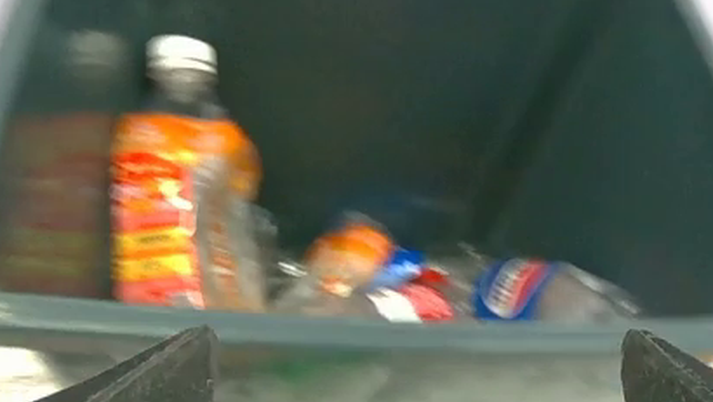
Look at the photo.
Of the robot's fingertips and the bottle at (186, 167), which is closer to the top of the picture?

The bottle at (186, 167).

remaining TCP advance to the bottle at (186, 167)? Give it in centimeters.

17.5 centimeters.

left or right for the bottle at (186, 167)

Left.

